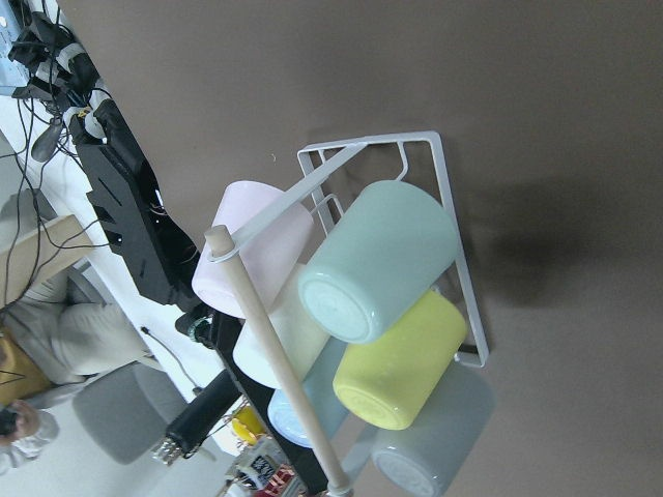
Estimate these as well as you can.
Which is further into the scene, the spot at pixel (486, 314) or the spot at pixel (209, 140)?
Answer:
the spot at pixel (209, 140)
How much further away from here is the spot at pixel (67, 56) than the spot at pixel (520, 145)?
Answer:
37.9 centimetres
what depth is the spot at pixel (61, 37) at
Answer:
69.9 centimetres
